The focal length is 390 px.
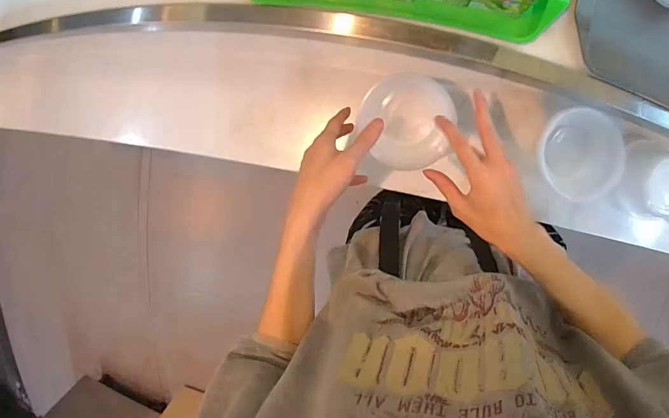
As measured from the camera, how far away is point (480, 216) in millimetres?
395

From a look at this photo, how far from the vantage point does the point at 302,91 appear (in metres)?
0.583

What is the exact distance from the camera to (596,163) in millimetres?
496

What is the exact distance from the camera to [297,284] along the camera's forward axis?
404 millimetres

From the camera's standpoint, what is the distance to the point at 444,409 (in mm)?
256

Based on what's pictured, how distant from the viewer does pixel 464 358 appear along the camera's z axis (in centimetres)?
31.0

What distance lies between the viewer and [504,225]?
0.385m

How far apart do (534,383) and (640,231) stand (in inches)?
19.46

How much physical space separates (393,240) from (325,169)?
0.126 metres

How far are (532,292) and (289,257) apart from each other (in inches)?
11.05

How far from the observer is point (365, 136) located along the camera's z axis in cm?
42.1

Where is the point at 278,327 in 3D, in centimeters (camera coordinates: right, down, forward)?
(-6.3, 12.1, 39.5)

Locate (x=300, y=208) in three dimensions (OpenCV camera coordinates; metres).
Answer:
(-0.035, -0.001, 0.406)

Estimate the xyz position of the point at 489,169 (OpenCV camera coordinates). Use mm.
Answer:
(159, -42, 383)

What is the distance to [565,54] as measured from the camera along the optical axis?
0.404 metres
